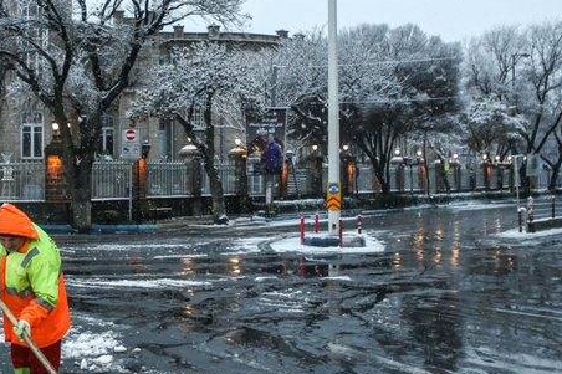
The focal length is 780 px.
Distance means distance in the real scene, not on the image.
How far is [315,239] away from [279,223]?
12.3m

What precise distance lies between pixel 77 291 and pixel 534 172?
1030 inches

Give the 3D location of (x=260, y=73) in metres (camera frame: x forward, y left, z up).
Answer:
(44.49, 1.19, 6.45)

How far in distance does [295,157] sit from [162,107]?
66.2 feet

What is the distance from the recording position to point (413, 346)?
357 inches

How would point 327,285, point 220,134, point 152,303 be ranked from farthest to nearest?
point 220,134 → point 327,285 → point 152,303

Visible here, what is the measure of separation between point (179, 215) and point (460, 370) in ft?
85.1

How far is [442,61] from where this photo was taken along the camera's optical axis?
4947cm

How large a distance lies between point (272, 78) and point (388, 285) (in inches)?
1249

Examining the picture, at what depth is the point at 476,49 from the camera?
2643 inches

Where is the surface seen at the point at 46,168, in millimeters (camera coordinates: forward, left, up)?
(29103, 8966, 693)

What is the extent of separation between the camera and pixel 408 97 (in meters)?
47.5

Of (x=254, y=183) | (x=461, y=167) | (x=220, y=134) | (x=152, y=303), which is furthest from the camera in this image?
(x=461, y=167)

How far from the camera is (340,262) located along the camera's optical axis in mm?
17514

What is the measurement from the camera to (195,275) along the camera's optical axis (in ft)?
48.2

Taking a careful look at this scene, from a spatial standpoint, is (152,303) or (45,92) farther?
(45,92)

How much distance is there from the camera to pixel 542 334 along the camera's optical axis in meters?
10.1

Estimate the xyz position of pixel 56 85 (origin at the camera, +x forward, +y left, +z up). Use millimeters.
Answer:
(26193, 7757, 3525)

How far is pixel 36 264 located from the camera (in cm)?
516

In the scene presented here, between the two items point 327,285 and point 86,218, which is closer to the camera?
point 327,285

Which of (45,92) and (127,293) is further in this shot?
(45,92)

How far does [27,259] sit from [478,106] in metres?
57.7

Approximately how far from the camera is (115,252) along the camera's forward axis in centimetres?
1890
